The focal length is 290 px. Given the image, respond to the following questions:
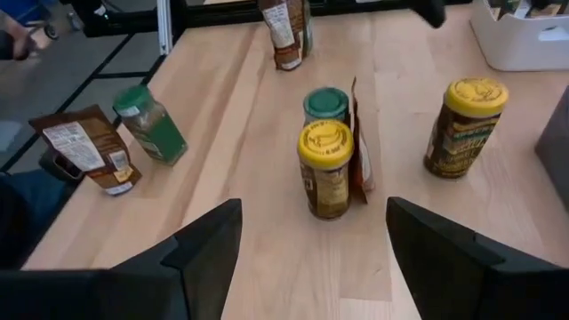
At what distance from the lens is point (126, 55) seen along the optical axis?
95.39 inches

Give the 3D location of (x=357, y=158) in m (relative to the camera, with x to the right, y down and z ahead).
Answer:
(0.064, -0.002, 0.256)

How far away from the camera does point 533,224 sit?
11.01 inches

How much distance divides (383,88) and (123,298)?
0.452m

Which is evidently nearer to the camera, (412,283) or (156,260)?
(156,260)

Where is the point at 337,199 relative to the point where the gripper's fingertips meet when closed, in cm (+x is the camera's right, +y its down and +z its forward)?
(4.0, 1.9, 17.6)

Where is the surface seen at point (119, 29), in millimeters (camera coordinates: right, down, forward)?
(-420, -332, 718)

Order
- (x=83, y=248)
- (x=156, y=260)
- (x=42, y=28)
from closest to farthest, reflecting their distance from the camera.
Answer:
(x=156, y=260)
(x=83, y=248)
(x=42, y=28)

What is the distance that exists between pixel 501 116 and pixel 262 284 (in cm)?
36.1

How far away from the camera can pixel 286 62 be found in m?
0.491

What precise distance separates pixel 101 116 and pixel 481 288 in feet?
1.224

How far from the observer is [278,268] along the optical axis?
11.48 inches

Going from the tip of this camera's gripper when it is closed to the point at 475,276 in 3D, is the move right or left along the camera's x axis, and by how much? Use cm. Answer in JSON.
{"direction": "right", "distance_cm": 3.1}

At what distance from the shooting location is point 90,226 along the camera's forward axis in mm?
359

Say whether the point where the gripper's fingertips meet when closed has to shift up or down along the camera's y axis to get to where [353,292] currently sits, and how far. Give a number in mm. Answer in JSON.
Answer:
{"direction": "down", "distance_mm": 104}

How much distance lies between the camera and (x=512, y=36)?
383mm

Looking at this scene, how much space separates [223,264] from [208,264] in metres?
0.012

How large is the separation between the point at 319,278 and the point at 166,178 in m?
0.242

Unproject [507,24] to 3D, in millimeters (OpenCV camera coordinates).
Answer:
(295, -183, 380)

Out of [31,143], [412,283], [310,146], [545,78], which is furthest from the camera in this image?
[31,143]

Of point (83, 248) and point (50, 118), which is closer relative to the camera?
point (50, 118)

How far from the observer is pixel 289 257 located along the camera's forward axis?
0.297 metres

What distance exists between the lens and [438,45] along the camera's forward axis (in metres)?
0.483

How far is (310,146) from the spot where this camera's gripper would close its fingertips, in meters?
0.139

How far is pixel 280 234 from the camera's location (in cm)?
31.4

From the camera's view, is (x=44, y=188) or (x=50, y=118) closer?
(x=50, y=118)

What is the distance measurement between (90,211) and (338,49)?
46.7 centimetres
